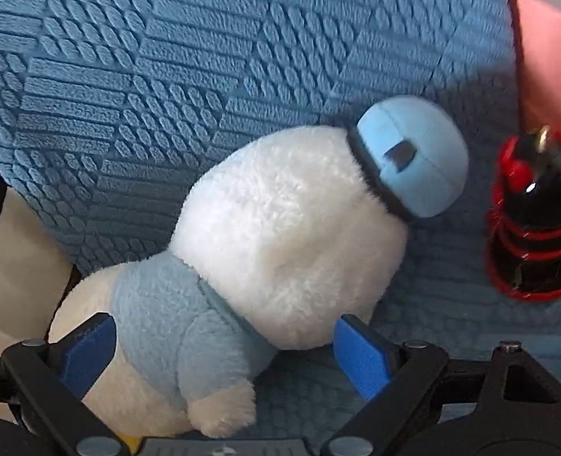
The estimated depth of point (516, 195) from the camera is 19.7 cm.
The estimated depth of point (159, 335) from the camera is 19.4 cm.
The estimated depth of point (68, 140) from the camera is 25.0 cm.
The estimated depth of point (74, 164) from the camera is 26.0 cm.
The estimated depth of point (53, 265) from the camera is 29.9 cm.
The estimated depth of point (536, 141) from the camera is 19.0 cm.
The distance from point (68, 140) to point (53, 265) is 10.7 cm.
